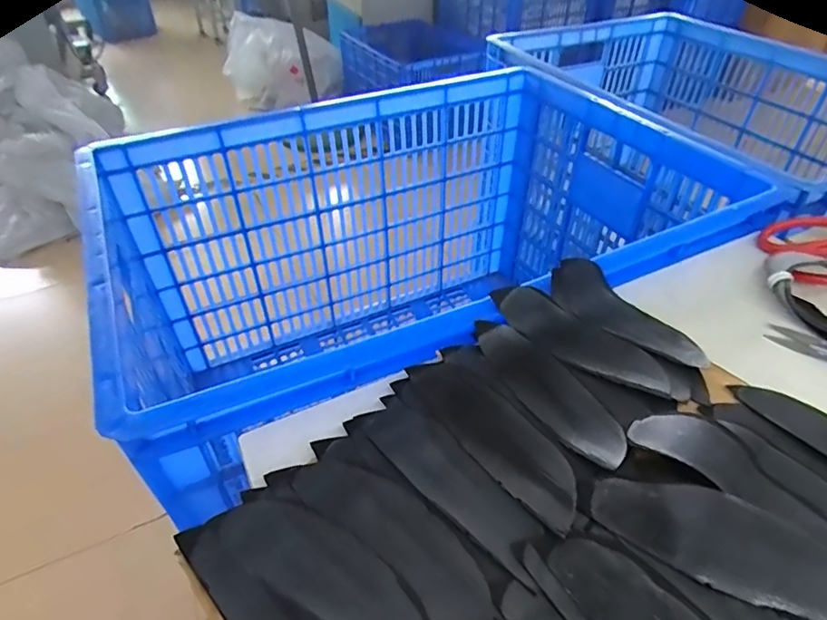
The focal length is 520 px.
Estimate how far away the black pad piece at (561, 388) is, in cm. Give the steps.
Endpoints: (488, 330), (621, 463)
True size ≈ 12.9 cm
Apparent size = sqrt((621 - 488)^2 + (463 - 330)^2) = 188 px
Distance from the camera = focal length * true size / apparent size = 520 * 12.9 / 188 = 35.7 cm
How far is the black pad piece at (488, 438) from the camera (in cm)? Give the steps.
Endpoints: (425, 370), (574, 519)
True size ≈ 13.7 cm
Apparent size = sqrt((574 - 425)^2 + (519 - 370)^2) = 211 px
Distance from the camera = focal length * true size / apparent size = 520 * 13.7 / 211 = 33.8 cm
